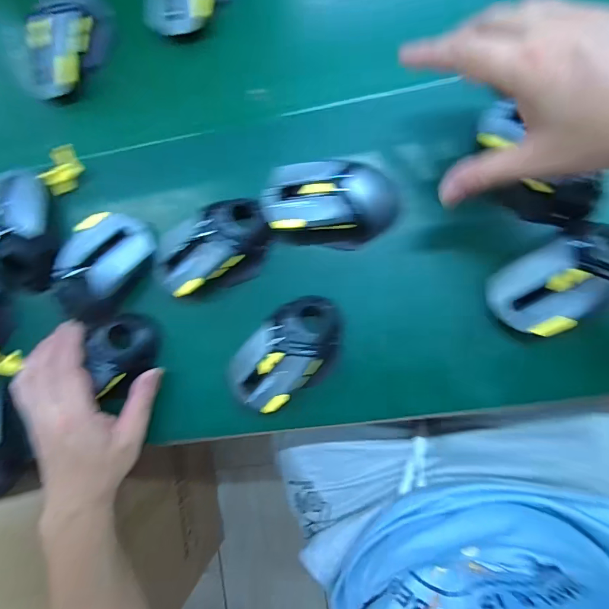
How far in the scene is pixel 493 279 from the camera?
0.320 metres

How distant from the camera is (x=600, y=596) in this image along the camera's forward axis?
9.86 inches

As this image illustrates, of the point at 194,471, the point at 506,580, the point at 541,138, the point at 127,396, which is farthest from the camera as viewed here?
the point at 194,471

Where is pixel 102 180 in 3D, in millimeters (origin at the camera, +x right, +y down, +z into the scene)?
(-217, -134, 399)

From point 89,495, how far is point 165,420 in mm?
85

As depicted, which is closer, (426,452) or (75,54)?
(75,54)

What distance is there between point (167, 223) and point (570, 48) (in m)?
0.328

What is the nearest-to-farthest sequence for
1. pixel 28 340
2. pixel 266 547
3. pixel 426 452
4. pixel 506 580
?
pixel 506 580 → pixel 28 340 → pixel 426 452 → pixel 266 547

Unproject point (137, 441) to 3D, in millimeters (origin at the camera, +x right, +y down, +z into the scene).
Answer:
(-158, 129, 347)

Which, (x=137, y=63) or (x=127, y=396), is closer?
(x=127, y=396)

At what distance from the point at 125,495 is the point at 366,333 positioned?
68.6cm

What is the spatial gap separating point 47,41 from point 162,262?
0.242 m

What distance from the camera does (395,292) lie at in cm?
34.6

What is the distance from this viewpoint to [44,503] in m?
0.319

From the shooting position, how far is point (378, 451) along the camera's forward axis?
45.8 cm

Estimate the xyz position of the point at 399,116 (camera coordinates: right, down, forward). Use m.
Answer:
(0.100, -0.198, 0.396)

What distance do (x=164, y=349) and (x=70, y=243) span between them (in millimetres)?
129

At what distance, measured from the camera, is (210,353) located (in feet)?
1.207

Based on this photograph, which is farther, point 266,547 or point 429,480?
point 266,547

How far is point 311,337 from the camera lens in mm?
325

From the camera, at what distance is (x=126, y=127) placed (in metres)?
0.432

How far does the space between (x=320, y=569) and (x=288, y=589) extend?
81.9 centimetres

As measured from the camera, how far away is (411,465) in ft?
1.424
